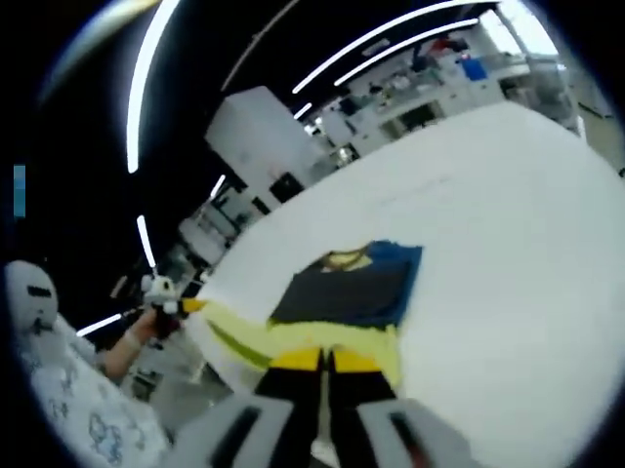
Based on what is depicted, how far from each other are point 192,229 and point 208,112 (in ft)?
11.481

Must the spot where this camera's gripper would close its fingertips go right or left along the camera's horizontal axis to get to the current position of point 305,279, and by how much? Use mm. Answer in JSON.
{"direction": "left", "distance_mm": 51}

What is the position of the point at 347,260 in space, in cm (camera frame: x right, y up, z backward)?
(5.9, -1.9, -45.8)

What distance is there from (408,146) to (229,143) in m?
3.058

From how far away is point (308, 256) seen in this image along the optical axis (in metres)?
0.627

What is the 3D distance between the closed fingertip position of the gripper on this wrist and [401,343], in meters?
0.167

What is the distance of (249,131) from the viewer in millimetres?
2509

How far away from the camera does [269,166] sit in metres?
2.837

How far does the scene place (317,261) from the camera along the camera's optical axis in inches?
21.48

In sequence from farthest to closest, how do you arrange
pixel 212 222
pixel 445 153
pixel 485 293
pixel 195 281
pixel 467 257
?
pixel 212 222 > pixel 195 281 > pixel 445 153 > pixel 467 257 > pixel 485 293

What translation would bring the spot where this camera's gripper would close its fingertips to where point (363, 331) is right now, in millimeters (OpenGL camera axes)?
(50, -59, -145)

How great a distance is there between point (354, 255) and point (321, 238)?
0.738 ft

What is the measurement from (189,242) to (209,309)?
18.794 ft

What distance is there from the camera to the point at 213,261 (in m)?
5.158

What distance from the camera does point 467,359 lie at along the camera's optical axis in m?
0.165

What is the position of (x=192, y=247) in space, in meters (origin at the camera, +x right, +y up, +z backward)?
(-3.576, 0.146, -4.926)

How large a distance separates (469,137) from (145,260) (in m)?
6.436

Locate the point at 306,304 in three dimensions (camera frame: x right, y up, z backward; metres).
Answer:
(-0.032, -0.112, -0.426)

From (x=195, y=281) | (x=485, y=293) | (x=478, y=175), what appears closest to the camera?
(x=485, y=293)

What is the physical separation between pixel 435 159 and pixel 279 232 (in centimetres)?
82.4

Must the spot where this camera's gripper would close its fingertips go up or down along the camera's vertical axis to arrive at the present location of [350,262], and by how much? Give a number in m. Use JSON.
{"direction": "up", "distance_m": 0.033}

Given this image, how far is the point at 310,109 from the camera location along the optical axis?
4.499 meters

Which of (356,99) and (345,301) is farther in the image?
(356,99)

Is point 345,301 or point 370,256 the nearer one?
point 345,301

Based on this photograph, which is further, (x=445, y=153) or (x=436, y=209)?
(x=445, y=153)

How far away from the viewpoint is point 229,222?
542.4cm

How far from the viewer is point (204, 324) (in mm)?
869
